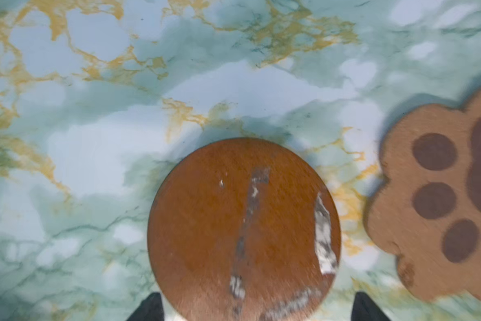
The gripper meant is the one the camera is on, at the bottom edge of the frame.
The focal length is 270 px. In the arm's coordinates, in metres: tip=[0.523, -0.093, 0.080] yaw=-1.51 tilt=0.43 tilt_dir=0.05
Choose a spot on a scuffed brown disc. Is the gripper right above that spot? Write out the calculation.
Scuffed brown disc: pixel (242, 198)
Spot straight below the gripper: (251, 251)
Gap right in the image ≈ -0.004 m
Gap up in the image ≈ 0.025 m
Image right, in the arm's axes = (cos(yaw), sin(yaw)) = (cos(-1.51), sin(-1.51)) = (0.061, -0.998)
Image up, in the arm's axes = (-sin(yaw), cos(yaw)) = (0.998, 0.061)
Move = gap right × image right + gap up × image up = -0.004 × (0.061, -0.998) + 0.025 × (0.998, 0.061) = (0.025, 0.006) m
New position = tip + move = (0.523, -0.093) + (0.025, 0.006) = (0.548, -0.087) m
Distance to move = √(0.025² + 0.006²) = 0.026 m
Lined up (within 0.02 m)? 0.026 ≥ 0.02, so no
